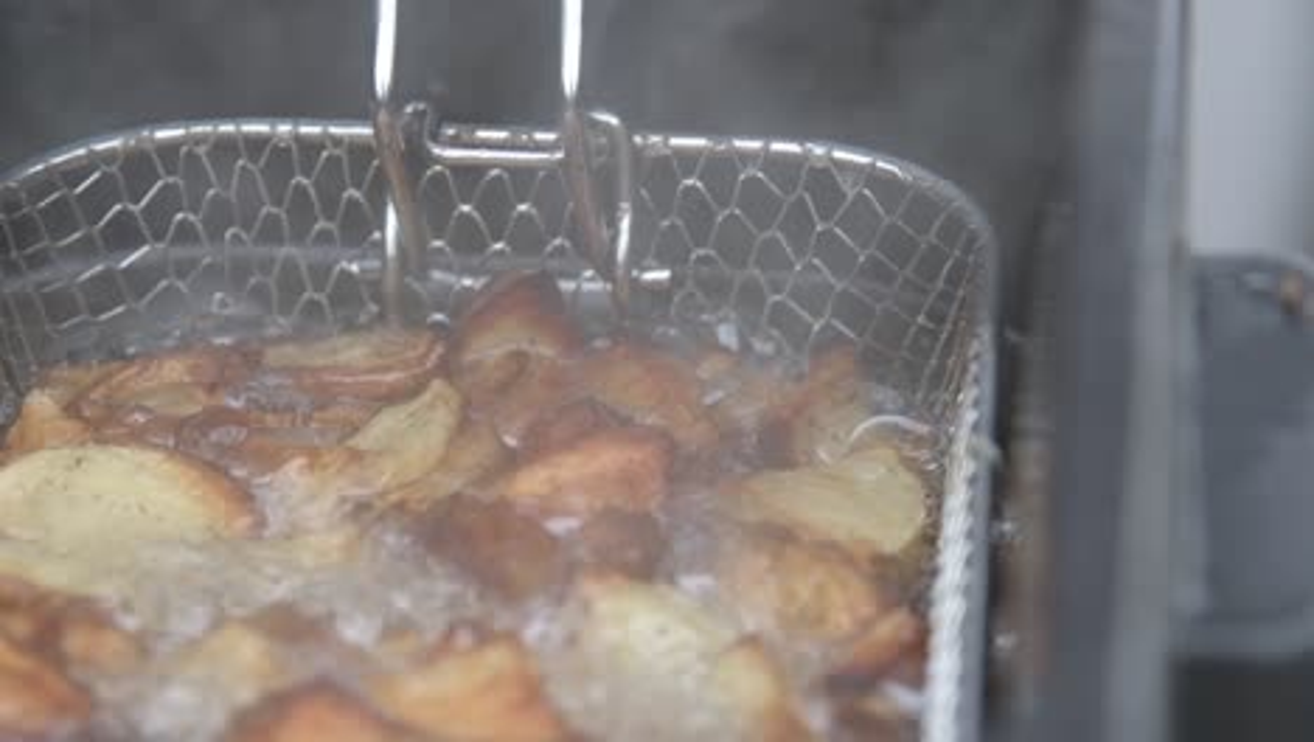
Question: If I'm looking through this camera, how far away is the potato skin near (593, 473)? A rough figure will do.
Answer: 78cm

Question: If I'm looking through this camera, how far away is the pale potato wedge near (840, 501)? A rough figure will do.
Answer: 79cm

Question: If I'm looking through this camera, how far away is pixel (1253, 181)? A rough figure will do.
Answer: 94cm

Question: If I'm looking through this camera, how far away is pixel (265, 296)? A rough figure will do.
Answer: 93cm

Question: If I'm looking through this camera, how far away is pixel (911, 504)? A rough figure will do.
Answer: 79cm

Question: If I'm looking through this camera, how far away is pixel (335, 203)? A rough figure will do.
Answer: 95cm

